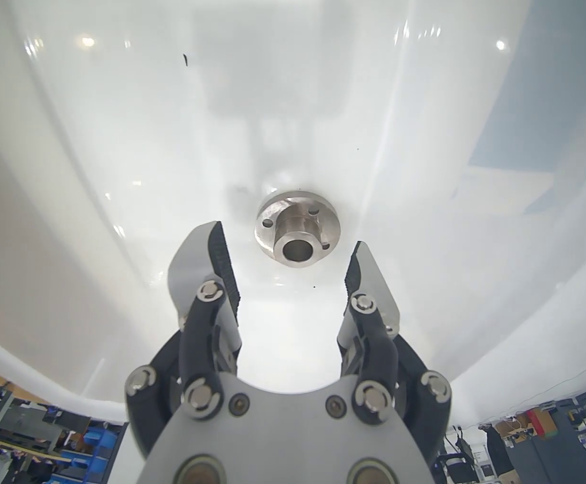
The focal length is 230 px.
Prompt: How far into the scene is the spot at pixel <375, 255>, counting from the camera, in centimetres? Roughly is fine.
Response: 18 centimetres

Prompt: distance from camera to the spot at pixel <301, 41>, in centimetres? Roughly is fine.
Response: 10 centimetres

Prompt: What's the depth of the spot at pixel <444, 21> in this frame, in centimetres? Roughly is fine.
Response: 9 centimetres

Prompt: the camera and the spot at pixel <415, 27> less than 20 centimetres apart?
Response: yes

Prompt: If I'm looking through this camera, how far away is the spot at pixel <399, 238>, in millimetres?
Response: 165 millimetres

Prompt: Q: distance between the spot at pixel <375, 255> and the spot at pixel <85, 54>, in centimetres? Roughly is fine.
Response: 20 centimetres

